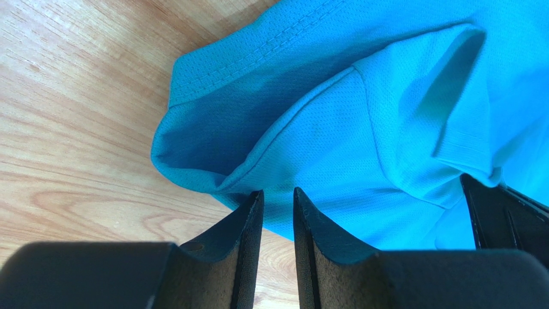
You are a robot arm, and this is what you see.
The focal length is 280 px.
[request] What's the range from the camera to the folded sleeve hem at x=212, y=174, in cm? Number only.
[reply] 12.7
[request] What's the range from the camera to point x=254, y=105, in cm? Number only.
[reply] 12.1
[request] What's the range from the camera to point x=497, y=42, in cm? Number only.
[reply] 15.7
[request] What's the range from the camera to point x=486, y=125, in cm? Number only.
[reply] 19.8
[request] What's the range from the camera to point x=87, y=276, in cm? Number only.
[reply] 3.1
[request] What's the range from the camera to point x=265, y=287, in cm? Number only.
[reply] 22.1
